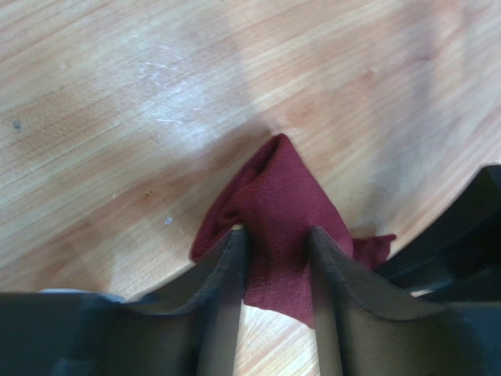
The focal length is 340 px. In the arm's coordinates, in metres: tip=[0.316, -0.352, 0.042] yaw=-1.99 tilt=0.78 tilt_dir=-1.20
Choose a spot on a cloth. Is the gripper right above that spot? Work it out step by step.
Cloth: at (273, 200)
Going straight down, the gripper lands at: (278, 234)
Offset right in the image: about -0.003 m
Offset up in the image: about 0.016 m
Image right, in the arm's axes = (cos(yaw), sin(yaw)) = (cos(-1.99), sin(-1.99)) = (-0.407, -0.913)
Image up, in the arm's axes = (-sin(yaw), cos(yaw)) = (0.913, -0.407)
Move = offset right * image right + offset up * image up = -0.003 * (-0.407, -0.913) + 0.016 * (0.913, -0.407) = (0.016, -0.004) m
Goal = tip + move = (0.316, -0.352) + (0.016, -0.004) = (0.332, -0.356) m
Distance to move = sqrt(0.016^2 + (-0.004)^2) = 0.016 m
Lined up (within 0.02 m)? 0.016 < 0.02, so yes
